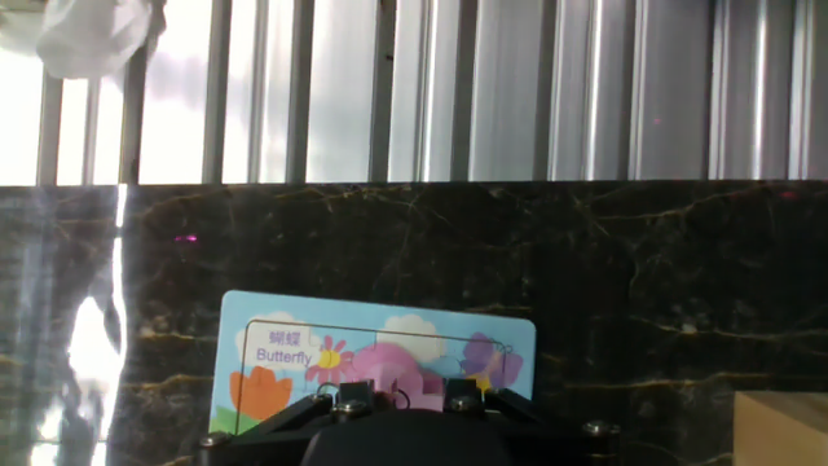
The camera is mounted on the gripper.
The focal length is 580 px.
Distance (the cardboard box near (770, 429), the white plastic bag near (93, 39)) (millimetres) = 346
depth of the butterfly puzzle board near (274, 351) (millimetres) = 274
